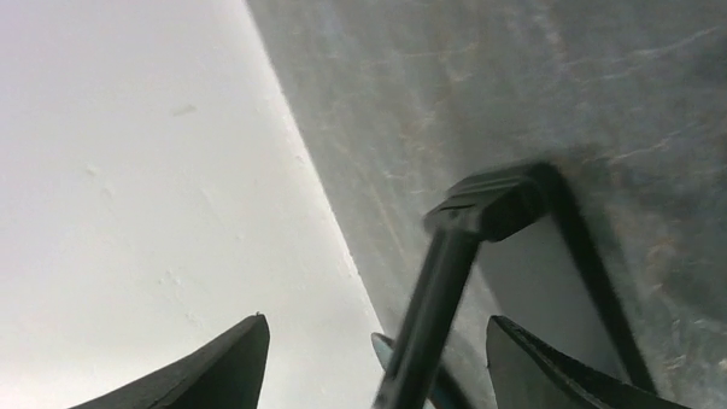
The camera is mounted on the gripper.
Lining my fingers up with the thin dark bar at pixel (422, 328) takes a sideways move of 1.5 centimetres to the right.
